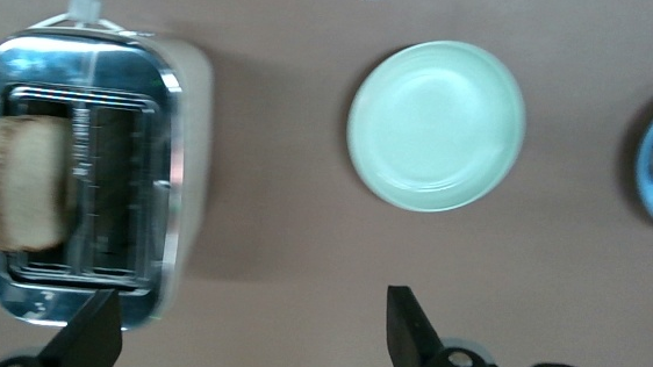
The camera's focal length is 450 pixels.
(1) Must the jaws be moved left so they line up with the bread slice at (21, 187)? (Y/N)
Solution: Y.
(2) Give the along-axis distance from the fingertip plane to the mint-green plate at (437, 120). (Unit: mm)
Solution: About 367 mm.
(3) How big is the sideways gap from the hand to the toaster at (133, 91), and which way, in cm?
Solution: 10.3 cm to the left.
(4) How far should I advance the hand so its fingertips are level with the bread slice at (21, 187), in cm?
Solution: About 15.0 cm.
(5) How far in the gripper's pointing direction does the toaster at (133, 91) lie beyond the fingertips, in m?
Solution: About 0.177 m.
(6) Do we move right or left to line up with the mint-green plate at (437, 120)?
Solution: Right.
